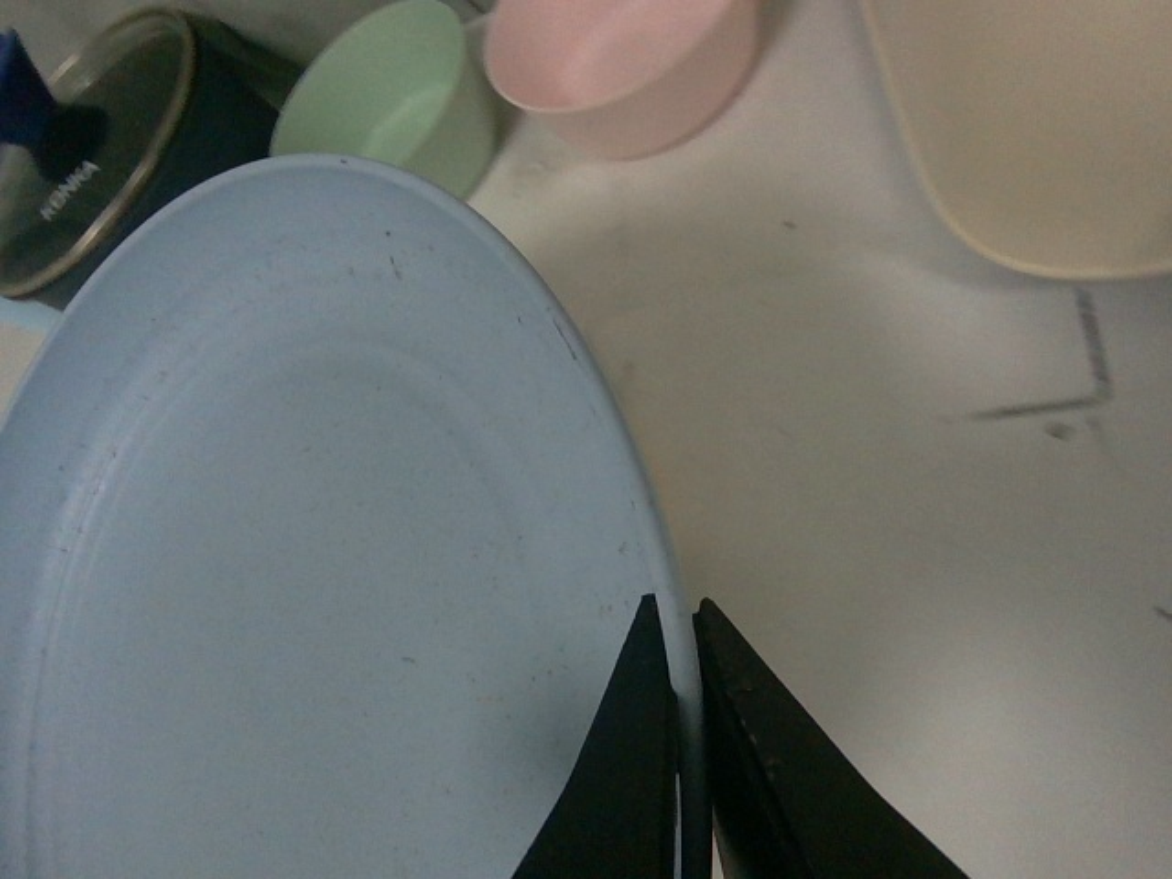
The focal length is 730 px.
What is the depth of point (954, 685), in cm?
19.0
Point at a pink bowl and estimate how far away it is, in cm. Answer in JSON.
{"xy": [563, 54], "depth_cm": 33.2}
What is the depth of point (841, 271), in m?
0.248
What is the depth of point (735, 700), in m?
0.076
